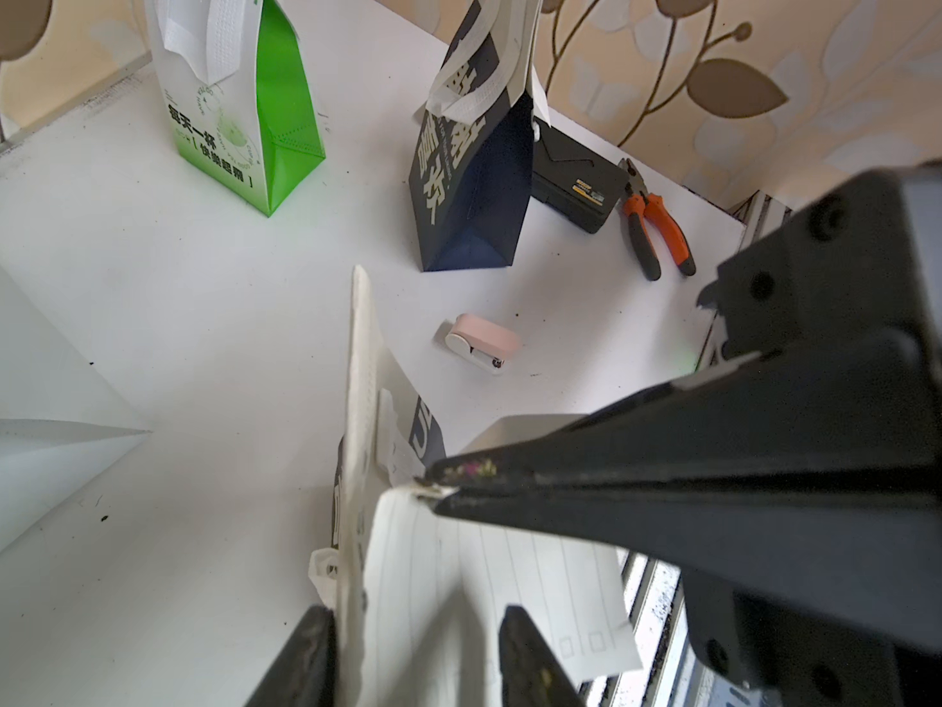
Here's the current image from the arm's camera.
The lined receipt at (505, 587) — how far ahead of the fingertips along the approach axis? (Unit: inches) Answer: Approx. 0.9 in
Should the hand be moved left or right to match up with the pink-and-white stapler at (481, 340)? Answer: Right
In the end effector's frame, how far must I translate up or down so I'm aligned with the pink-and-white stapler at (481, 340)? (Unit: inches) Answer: Down: 2.1 in
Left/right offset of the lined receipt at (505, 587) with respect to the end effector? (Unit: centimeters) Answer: Right: 2.5 cm
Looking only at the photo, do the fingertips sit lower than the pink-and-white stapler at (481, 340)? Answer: Yes
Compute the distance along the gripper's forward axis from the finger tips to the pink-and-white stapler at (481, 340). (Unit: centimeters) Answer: Approx. 29.9 cm
